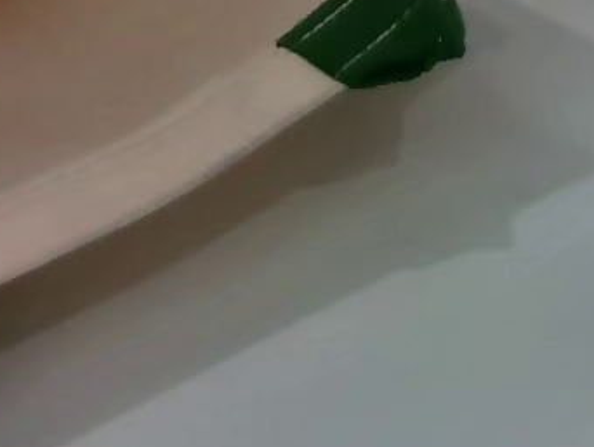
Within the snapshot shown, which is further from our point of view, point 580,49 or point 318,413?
point 580,49

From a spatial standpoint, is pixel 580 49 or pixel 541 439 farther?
pixel 580 49

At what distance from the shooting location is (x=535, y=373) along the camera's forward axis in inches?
9.95

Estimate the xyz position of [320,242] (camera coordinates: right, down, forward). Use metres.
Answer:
(0.007, 0.005, 0.294)

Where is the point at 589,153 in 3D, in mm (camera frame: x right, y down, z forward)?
(87, -21, 312)

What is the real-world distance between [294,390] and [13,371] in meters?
0.076

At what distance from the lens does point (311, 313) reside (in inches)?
10.85

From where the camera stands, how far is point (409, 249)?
0.946ft

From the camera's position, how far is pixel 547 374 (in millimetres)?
252

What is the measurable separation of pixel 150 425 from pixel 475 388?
7.9 cm

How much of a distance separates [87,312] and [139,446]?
1.97 inches

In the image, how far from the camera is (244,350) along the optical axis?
0.885 feet

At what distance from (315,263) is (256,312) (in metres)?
0.022

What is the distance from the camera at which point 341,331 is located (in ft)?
0.885

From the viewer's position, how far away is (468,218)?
296 millimetres

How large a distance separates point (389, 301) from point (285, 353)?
31 millimetres

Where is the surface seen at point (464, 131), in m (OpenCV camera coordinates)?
(0.052, -0.029, 0.326)

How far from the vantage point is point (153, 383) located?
0.266 meters

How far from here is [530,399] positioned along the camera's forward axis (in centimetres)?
24.7

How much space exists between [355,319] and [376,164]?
0.065 metres
